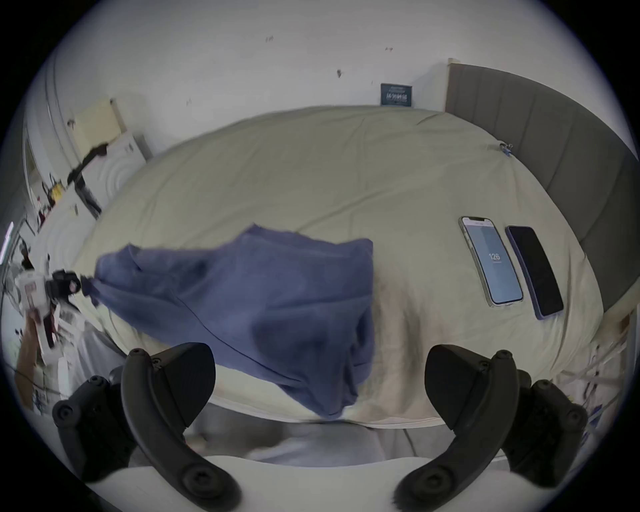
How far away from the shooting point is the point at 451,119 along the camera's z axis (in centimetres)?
50.5

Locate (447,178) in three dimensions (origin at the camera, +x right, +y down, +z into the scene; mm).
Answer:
(245, -150, 291)

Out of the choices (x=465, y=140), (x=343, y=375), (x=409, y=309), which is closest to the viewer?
(x=343, y=375)

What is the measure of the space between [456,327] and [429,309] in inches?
1.53

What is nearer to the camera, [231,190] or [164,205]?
[231,190]

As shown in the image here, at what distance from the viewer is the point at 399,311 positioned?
0.184 metres

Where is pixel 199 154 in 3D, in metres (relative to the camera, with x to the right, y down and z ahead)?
(-0.469, -0.395, 0.572)

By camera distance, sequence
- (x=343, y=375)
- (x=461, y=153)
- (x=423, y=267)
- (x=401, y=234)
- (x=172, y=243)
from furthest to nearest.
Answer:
1. (x=461, y=153)
2. (x=172, y=243)
3. (x=401, y=234)
4. (x=423, y=267)
5. (x=343, y=375)

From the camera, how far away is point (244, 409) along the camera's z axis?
14.5 centimetres

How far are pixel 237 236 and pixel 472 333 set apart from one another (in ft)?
1.107

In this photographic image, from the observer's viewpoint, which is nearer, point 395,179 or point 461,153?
point 395,179

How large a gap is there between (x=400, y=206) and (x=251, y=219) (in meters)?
0.236

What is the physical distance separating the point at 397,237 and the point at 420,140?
1.132 feet

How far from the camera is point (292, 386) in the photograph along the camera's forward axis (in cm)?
14.4

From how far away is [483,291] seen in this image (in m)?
0.175

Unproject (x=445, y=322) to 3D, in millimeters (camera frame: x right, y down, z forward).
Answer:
(135, 72, 167)

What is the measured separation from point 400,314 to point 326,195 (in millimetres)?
212

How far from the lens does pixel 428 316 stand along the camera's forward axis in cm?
17.5

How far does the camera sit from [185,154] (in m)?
0.655

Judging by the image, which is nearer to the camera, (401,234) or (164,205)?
(401,234)

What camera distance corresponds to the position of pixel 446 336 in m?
0.159

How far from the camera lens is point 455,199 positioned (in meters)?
0.262

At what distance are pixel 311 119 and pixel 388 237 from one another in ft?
1.977
